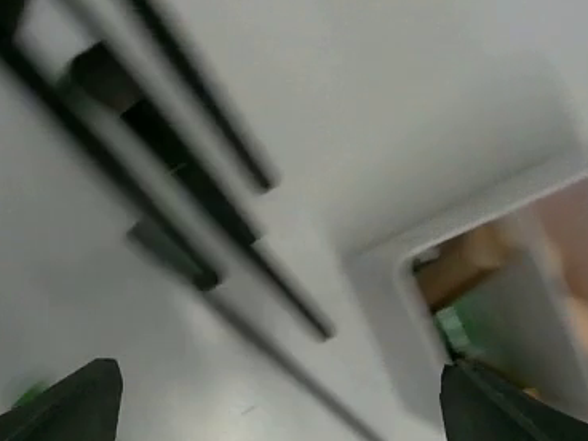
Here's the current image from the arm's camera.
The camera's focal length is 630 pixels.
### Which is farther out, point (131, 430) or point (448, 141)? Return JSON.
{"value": "point (448, 141)"}

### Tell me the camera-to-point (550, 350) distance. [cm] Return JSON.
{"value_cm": 25.4}

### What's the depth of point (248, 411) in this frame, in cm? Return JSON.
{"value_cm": 29.3}

